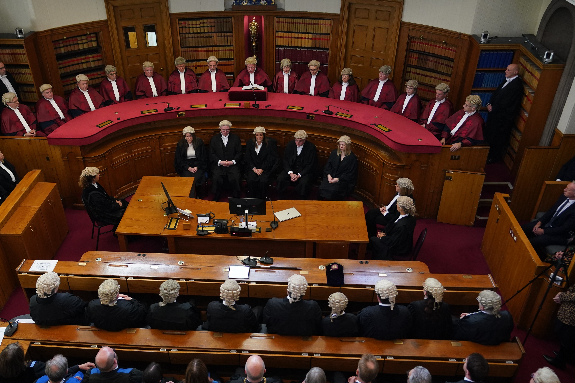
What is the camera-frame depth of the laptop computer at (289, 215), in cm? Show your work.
Opposite edges: (276, 217), (298, 211)
Real size parallel to the image plane ≈ 32.0 cm
Size in the image = √((298 - 276)² + (217 - 211)²) = 23 px
Focal length ≈ 510 px
Depth = focal length × real size / size in the image = 510 × 32.0 / 23 = 709.6 cm
